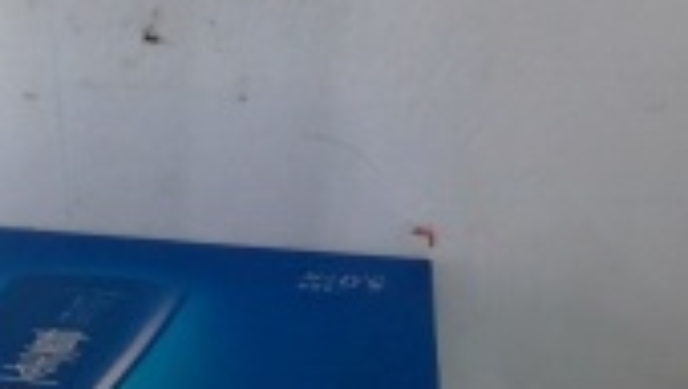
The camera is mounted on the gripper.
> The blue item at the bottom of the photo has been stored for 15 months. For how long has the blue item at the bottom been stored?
15 months
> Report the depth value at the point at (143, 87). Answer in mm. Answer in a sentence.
Measured from the camera, the point at (143, 87) is 350 mm away.
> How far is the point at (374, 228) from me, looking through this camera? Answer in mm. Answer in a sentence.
The z-distance from the camera to the point at (374, 228) is 365 mm.
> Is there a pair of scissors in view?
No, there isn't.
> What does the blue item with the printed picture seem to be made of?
Printed cardboard
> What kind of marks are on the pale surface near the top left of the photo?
Small dark specks
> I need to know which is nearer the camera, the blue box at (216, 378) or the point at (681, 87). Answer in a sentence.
Comparing the blue box at (216, 378) with the point at (681, 87), the nearer to the camera is the blue box at (216, 378).
